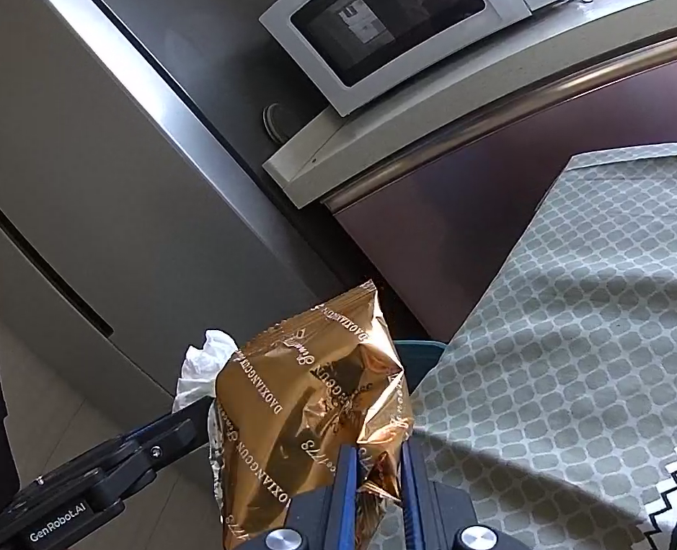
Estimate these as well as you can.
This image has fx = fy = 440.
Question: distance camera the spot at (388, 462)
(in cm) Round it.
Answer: The depth is 12 centimetres.

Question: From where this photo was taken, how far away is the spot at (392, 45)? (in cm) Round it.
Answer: That's 65 centimetres.

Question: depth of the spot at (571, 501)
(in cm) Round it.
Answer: Somewhere near 13 centimetres.

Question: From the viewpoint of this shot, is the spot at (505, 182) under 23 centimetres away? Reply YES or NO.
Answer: NO.

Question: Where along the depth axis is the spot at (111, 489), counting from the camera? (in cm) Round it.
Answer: The depth is 14 centimetres.

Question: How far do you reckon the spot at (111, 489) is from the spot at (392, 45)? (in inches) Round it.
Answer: I get 28 inches.

